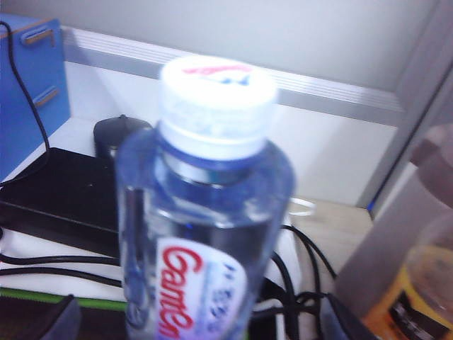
Which direction and how far sideways to align the fingertips with the white cap at (203, 100)? (Unit: centimetres) Leave out the unit. Positive means right.
0.2

Estimate how much forward motion is left before the fingertips draw level with the white cap at (203, 100). (Unit: centimetres) Leave out the unit.
1.1

In gripper coordinates, how is the bottle at (205, 185) offset from the fingertips? (Unit: centimetres) Leave out the unit. Count right and up and forward as positive.
0.2, 3.1, 1.1

For alignment with the white cap at (203, 100), how much vertical motion in the tool frame does the gripper need? (Unit: centimetres) Leave out the unit. Positive means up.
5.6

